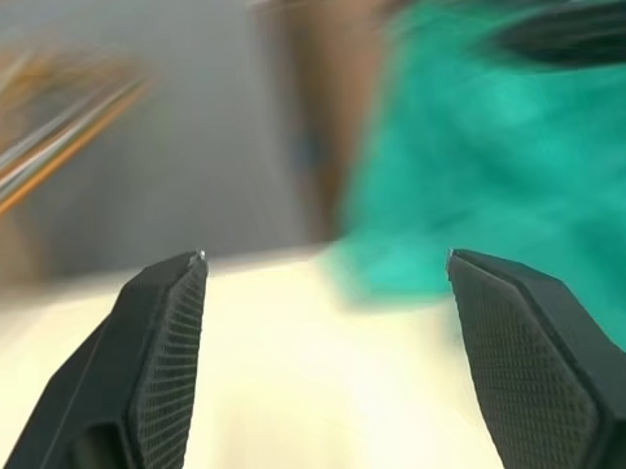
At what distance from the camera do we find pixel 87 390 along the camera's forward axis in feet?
0.20

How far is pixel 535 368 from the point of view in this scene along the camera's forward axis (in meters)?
0.07

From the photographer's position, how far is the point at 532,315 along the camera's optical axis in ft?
0.24

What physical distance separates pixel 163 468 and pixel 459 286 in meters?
0.06

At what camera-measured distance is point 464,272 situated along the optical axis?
0.10 metres

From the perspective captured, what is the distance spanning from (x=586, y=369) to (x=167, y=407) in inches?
2.15

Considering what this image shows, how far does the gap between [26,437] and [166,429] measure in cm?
1.8

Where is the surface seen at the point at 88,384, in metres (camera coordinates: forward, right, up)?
(0.063, -0.028, -0.019)

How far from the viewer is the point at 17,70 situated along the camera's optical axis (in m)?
0.42

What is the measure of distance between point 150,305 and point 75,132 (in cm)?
44.1

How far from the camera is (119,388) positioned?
6.2 centimetres

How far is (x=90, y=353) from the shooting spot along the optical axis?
0.07 m

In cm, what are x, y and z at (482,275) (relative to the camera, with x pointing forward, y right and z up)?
(8.8, 2.9, -0.7)

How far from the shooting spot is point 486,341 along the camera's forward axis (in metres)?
0.09

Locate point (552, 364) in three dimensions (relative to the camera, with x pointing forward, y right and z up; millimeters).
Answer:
(67, 31, -17)

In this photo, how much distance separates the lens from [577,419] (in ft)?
0.21
